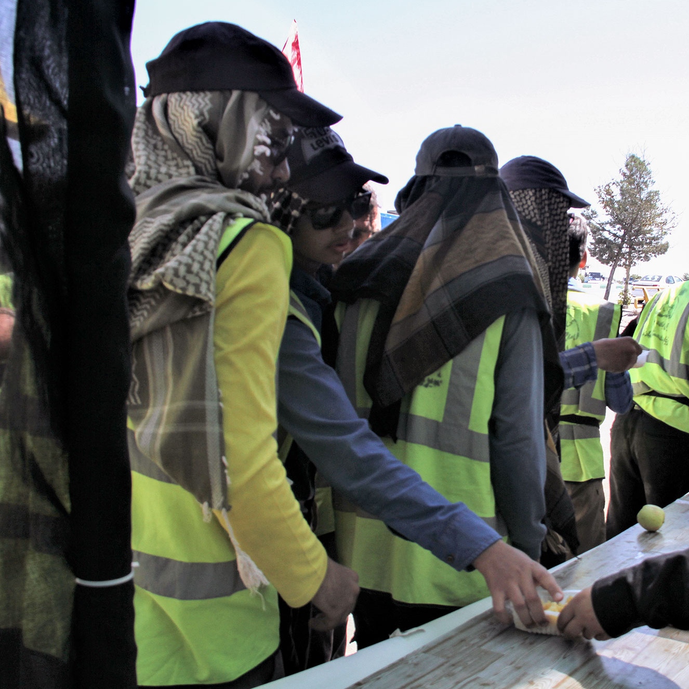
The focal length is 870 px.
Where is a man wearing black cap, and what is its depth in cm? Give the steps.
Location: (333, 413)
Opposite edges: (296, 131), (342, 650)
Size in the image = sqrt((342 - 296)**2 + (650 - 131)**2) = 521 px
Actual size ~ 84.5 cm
Distance = focal length * actual size / size in the image = 870 * 84.5 / 521 = 141.1 cm
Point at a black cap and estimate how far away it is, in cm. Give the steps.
Location: (233, 69)
Opposite edges: (164, 49), (341, 115)
Size in the image = sqrt((341 - 164)**2 + (115 - 49)**2) = 189 px
Actual size ~ 27.5 cm
Distance = focal length * actual size / size in the image = 870 * 27.5 / 189 = 126.6 cm
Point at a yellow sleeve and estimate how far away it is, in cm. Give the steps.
Location: (256, 414)
Opposite edges: (244, 237), (291, 605)
Size in the image = sqrt((291 - 244)**2 + (605 - 237)**2) = 371 px
Actual size ~ 50.3 cm
Distance = focal length * actual size / size in the image = 870 * 50.3 / 371 = 118.0 cm
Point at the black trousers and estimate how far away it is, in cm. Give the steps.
Location: (648, 466)
Opposite edges: (607, 536), (671, 427)
Size in the image = sqrt((671 - 607)**2 + (536 - 427)**2) = 126 px
Actual size ~ 48.8 cm
Distance = focal length * actual size / size in the image = 870 * 48.8 / 126 = 337.0 cm
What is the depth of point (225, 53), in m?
1.26
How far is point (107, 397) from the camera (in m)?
0.80
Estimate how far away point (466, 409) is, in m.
1.60
